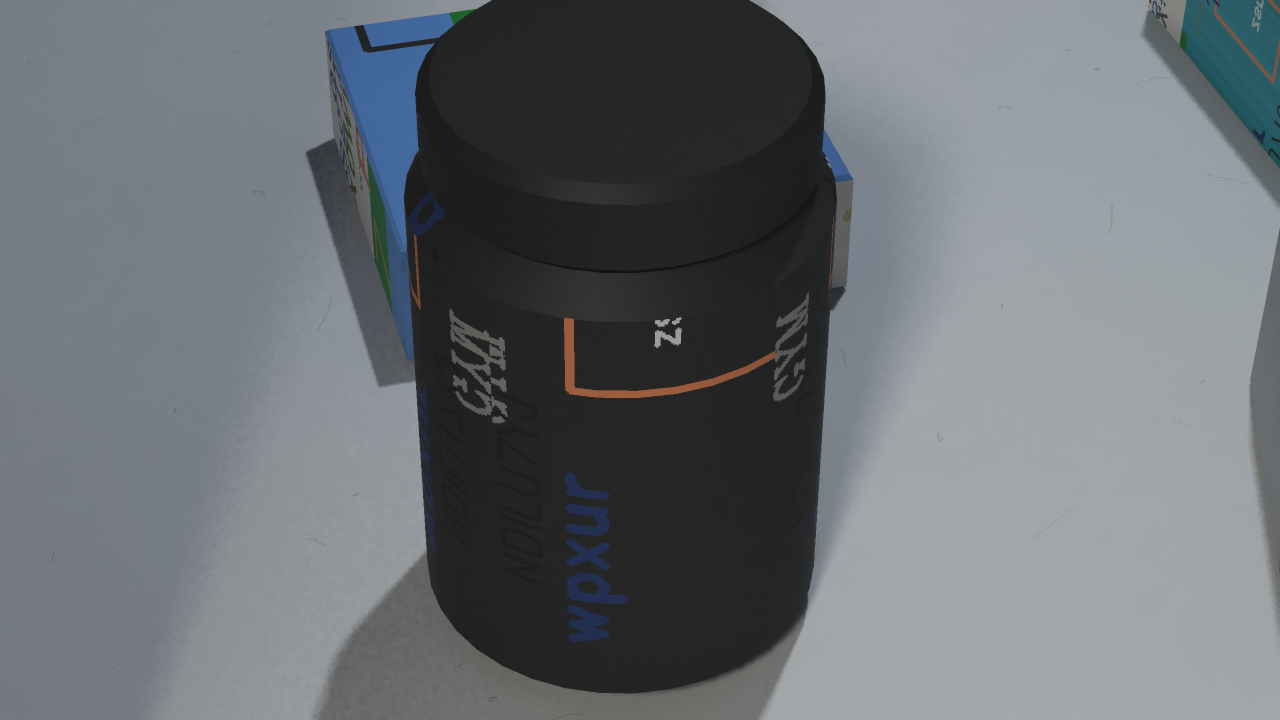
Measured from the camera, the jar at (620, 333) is 0.364 m away.
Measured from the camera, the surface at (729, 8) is 0.387 m away.
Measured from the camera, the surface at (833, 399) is 0.473 m away.
